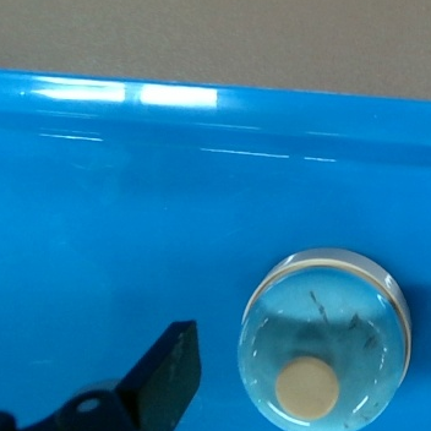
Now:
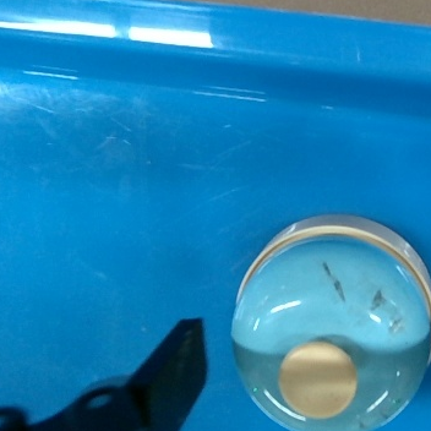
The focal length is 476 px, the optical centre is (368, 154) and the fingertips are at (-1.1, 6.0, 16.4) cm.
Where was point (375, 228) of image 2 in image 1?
[355, 258]
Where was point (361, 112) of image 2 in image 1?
[342, 161]
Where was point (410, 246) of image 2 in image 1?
[387, 272]
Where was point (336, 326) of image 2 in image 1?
[321, 343]
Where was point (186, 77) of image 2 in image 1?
[194, 138]
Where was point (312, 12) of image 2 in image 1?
[295, 88]
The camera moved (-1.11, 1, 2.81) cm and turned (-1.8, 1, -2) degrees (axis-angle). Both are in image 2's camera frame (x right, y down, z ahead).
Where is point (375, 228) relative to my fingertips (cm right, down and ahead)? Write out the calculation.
Same point in image 1: (355, 258)
Lens distortion: small
With the camera's turn undone = (355, 258) rotated by (1.8, -1, 2) degrees = (343, 242)
Parallax in x = 343 − 375 = -32 px
Pixels from centre = 343 − 368 = -25 px
Depth = (focal length × move right − pixels from centre × move ahead) ÷ parallax = (476 × (-1.11) − (-25) × 2.81) ÷ (-32) = (-528.36 − (-70.25)) ÷ (-32) = -458.11 ÷ (-32) = 14.3 cm
Right of the camera = (x − centre x) × depth ÷ focal length = (375 − 368) × 14.3 ÷ 476 = 0.2 cm
Down from the camera = (y − centre y) × depth ÷ focal length = (228 − 154) × 14.3 ÷ 476 = 2.2 cm
From the fingertips = (right, down, depth) − fingertips = (0.2, 2.2, 14.3) − (-1.1, 6.0, 16.4) = (1.3, -3.8, -2.1) cm
If I closed now, would that point be between the fingertips? no
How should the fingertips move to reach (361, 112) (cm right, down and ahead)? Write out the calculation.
Same point in image 1: (342, 161)
Lens distortion: small
With the camera's turn undone = (342, 161) rotated by (1.8, -1, 2) degrees = (334, 145)
Parallax in y = 145 − 112 = 33 px
Pixels from centre = 145 − 154 = -9 px
Depth = (focal length × move down − pixels from centre × move ahead) ÷ parallax = (476 × 1 − (-9) × 2.81) ÷ 33 = (476 − (-25.29)) ÷ 33 = 501.29 ÷ 33 = 15.2 cm
Right of the camera = (x − centre x) × depth ÷ focal length = (361 − 368) × 15.2 ÷ 476 = -0.2 cm
Down from the camera = (y − centre y) × depth ÷ focal length = (112 − 154) × 15.2 ÷ 476 = -1.3 cm
From the fingertips = (right, down, depth) − fingertips = (-0.2, -1.3, 15.2) − (-1.1, 6.0, 16.4) = (0.9, -7.3, -1.2) cm
If I closed now, would that point be between the fingertips? no
